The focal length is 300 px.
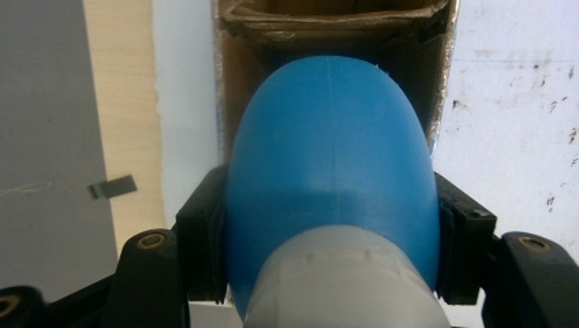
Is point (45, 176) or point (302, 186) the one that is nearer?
point (302, 186)

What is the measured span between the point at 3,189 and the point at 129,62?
1192mm

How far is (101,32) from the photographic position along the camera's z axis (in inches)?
12.31

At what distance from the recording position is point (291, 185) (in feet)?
0.23

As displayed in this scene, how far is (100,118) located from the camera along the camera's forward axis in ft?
1.11

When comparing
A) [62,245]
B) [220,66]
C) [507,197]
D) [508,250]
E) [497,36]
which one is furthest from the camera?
[62,245]

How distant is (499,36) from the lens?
270 mm

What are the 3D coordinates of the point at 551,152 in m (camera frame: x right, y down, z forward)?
(0.258, -0.012, 0.291)

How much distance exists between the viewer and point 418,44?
15.2 centimetres

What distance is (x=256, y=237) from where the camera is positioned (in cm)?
7.2

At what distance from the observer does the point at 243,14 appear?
14.2cm

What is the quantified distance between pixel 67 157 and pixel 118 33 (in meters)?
0.94

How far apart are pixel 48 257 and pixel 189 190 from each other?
1.20 meters

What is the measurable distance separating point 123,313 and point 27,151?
4.396 ft

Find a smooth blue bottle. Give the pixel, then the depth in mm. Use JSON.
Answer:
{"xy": [331, 164], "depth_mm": 70}

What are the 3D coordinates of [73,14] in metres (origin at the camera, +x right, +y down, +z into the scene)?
(-0.676, -0.468, 0.918)

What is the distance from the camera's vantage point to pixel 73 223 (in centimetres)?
109.7

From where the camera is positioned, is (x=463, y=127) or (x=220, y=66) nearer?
(x=220, y=66)
